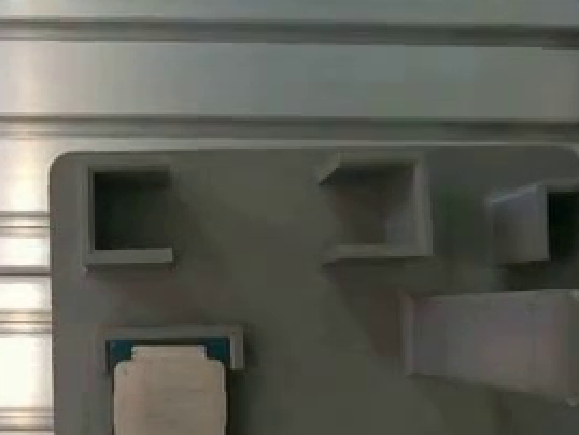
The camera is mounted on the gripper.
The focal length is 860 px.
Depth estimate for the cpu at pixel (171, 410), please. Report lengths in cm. Depth: 31.7 cm.
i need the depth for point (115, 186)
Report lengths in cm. Approximately 33.3 cm.
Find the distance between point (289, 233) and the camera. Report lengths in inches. Somewhere near 13.7 in.
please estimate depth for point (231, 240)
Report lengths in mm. Close to 342 mm.
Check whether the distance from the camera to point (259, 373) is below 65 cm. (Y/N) Y.
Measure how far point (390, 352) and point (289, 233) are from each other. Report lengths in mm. I get 63 mm.
